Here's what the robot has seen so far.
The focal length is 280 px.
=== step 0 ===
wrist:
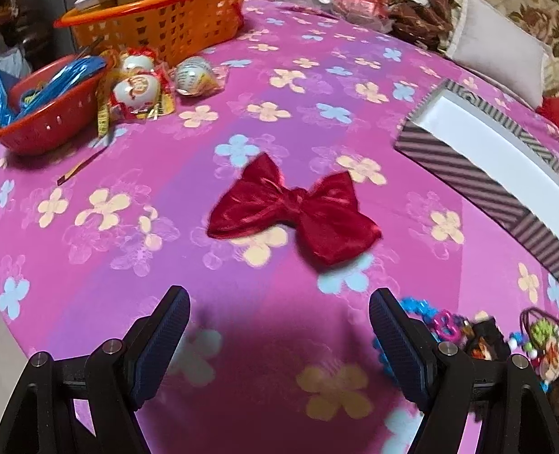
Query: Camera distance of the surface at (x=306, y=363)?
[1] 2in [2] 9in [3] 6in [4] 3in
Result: 3
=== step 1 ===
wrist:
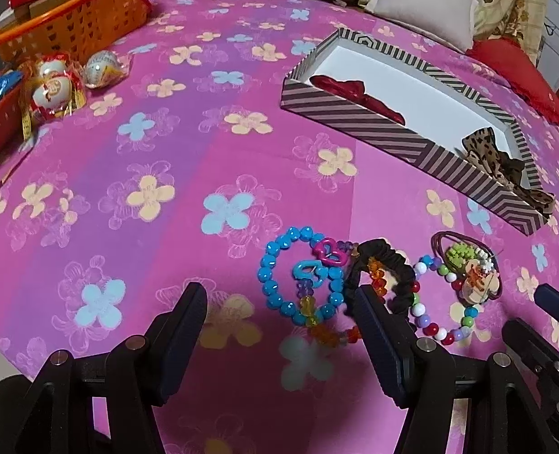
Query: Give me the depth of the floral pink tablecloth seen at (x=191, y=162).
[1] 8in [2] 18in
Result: 1
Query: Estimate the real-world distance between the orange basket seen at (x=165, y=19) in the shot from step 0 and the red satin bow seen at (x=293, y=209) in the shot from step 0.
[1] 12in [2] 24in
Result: 1
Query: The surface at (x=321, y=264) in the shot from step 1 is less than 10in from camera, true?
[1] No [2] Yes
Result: 2
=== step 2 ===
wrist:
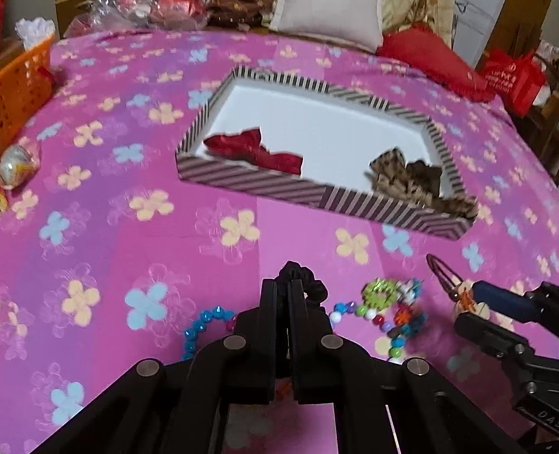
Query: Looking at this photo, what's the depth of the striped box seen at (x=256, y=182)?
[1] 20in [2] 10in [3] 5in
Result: 2
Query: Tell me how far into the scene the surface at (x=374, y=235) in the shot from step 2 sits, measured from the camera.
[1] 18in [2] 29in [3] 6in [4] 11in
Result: 4
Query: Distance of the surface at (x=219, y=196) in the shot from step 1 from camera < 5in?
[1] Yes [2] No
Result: 2
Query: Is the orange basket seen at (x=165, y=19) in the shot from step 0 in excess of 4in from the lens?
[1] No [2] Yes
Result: 2
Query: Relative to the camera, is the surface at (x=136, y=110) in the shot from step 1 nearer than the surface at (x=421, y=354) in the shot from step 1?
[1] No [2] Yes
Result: 1
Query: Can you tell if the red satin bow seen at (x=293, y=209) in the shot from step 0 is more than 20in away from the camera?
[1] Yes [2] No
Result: 2
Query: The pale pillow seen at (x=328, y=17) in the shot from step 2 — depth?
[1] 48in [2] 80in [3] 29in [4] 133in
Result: 3
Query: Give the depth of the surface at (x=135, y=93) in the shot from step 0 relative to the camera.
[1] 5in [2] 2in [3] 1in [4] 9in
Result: 4
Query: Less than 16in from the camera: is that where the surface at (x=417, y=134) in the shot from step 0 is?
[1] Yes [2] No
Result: 1
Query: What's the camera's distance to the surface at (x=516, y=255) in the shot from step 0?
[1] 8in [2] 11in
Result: 1
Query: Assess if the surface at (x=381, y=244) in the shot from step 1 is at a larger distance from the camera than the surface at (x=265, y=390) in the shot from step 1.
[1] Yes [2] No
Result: 1
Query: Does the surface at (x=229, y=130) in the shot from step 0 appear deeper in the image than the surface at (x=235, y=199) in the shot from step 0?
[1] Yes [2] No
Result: 1
